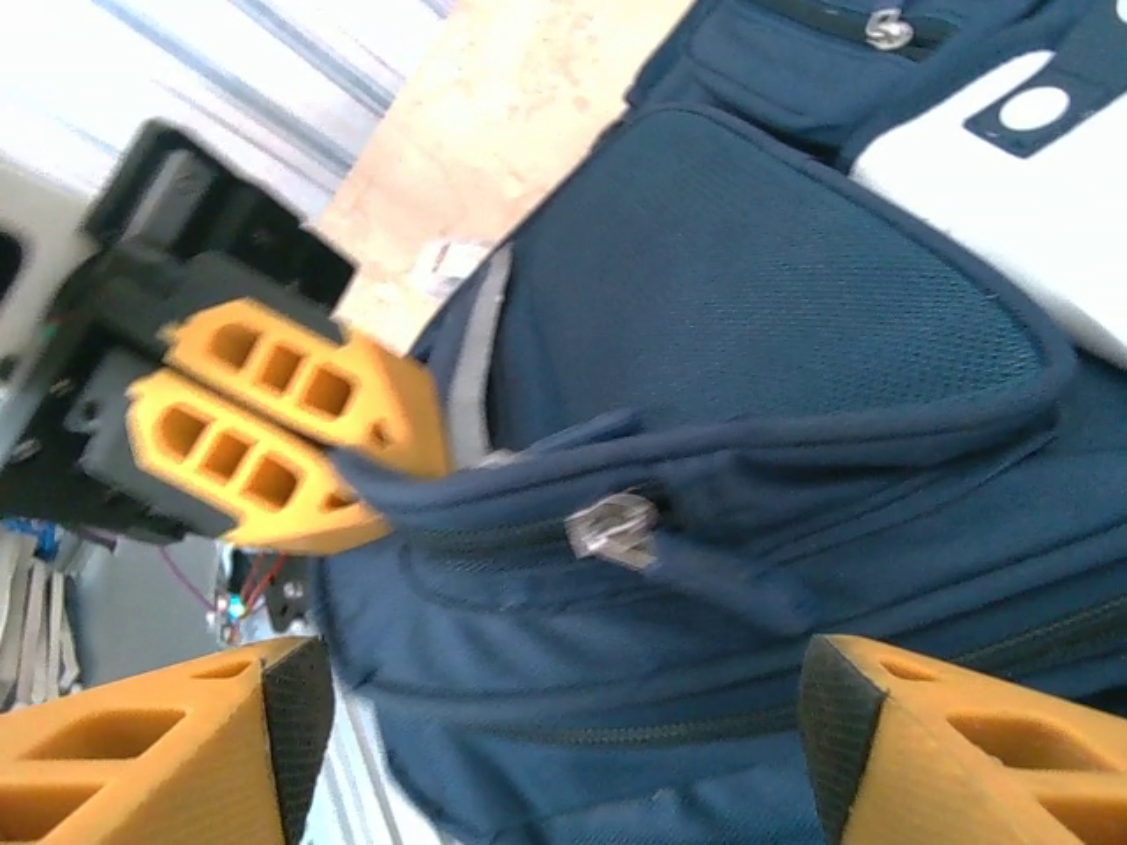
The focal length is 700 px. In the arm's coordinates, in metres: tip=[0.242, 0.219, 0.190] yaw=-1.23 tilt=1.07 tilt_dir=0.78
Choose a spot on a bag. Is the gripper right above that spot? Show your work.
Bag: at (726, 379)
Spot straight below the gripper: (688, 686)
Offset right in the picture ≈ 0.000 m
Offset up in the picture ≈ 0.073 m
Picture right, in the arm's axes = (cos(yaw), sin(yaw)) = (cos(-1.23), sin(-1.23)) = (0.334, -0.942)
Picture up, in the arm's axes = (-sin(yaw), cos(yaw)) = (0.942, 0.334)
Move = offset right × picture right + offset up × picture up = 0.000 × (0.334, -0.942) + 0.073 × (0.942, 0.334) = (0.069, 0.024) m
New position = tip + move = (0.242, 0.219) + (0.069, 0.024) = (0.311, 0.243) m
Length of the move = √(0.069² + 0.024²) = 0.073 m
Lined up (within 0.02 m)? 0.073 ≥ 0.02, so no
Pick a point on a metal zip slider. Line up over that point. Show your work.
Metal zip slider: at (611, 529)
Spot straight below the gripper: (688, 686)
Offset right in the picture ≈ -0.001 m
Offset up in the picture ≈ 0.022 m
Picture right, in the arm's axes = (cos(yaw), sin(yaw)) = (cos(-1.23), sin(-1.23)) = (0.334, -0.942)
Picture up, in the arm's axes = (-sin(yaw), cos(yaw)) = (0.942, 0.334)
Move = offset right × picture right + offset up × picture up = -0.001 × (0.334, -0.942) + 0.022 × (0.942, 0.334) = (0.020, 0.008) m
New position = tip + move = (0.242, 0.219) + (0.020, 0.008) = (0.262, 0.227) m
Length of the move = √(0.020² + 0.008²) = 0.022 m
Already lined up (within 0.02 m)? 0.022 ≥ 0.02, so no
